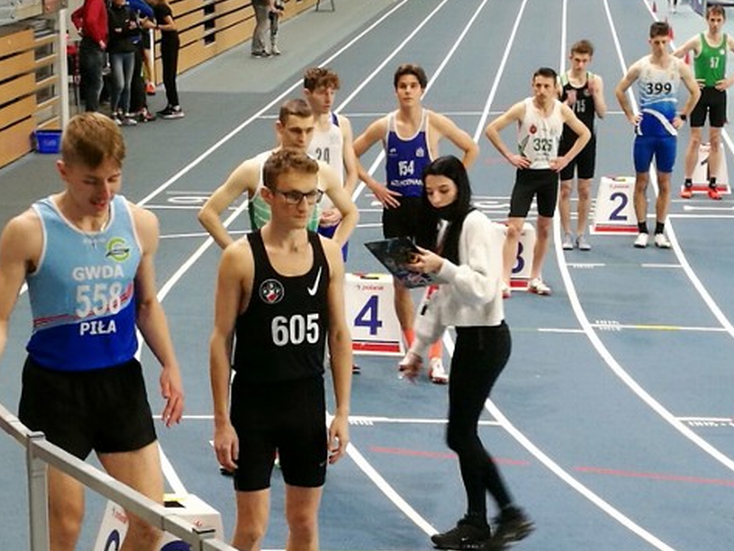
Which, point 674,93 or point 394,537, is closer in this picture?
point 394,537

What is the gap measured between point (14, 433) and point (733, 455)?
20.6 ft

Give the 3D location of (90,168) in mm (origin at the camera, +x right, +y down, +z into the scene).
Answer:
(-925, -359, 5506)

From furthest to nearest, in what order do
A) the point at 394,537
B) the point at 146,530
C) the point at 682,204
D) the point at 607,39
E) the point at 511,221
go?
the point at 607,39
the point at 682,204
the point at 511,221
the point at 394,537
the point at 146,530

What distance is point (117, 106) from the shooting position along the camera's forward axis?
2276cm

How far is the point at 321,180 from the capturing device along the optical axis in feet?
30.9

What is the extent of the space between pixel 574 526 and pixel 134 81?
631 inches

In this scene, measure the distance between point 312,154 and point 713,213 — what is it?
7.75 metres

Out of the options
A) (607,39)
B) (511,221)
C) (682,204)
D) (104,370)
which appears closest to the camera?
(104,370)

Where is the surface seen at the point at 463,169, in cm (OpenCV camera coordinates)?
(47, -51, 803)

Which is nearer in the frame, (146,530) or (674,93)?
(146,530)

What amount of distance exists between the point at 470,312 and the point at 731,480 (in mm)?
2448

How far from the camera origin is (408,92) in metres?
11.2

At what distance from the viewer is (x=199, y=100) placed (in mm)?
25795

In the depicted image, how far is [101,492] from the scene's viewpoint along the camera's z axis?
13.3 feet

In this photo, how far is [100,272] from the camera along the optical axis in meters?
5.74

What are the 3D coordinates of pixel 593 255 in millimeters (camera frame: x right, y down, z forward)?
(2133, -190, 15490)

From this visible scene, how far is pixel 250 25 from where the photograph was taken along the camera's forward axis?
3422 centimetres

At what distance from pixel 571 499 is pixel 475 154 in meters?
3.09

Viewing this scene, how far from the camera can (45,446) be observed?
4.48 meters

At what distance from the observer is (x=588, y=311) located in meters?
13.5

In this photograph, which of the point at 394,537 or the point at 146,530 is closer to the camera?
the point at 146,530

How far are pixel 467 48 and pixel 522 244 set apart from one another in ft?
61.6
